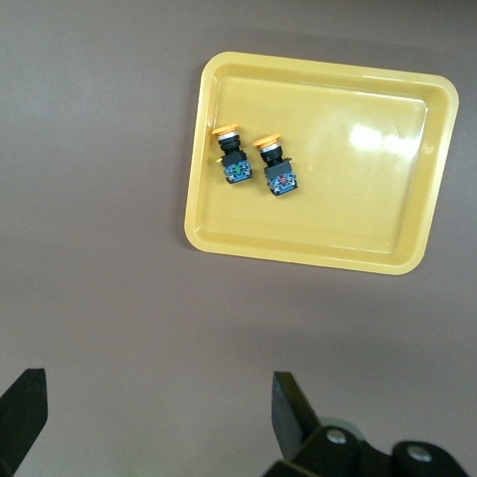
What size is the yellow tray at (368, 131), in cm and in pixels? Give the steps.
Physical size ≈ 33.4 cm
Edges: (194, 148), (440, 178)
Size in pixels = sqrt((440 - 194)^2 + (178 - 148)^2) = 248 px
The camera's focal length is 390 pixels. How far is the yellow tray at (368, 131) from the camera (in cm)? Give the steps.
Distance from the camera = focal length * physical size / size in pixels = 390 * 33.4 / 248 = 52.5 cm
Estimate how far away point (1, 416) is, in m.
0.113
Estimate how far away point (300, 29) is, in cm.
50.9
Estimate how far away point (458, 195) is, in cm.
53.6
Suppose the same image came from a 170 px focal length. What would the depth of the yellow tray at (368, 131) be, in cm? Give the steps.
Distance from the camera = focal length * physical size / size in pixels = 170 * 33.4 / 248 = 22.9 cm
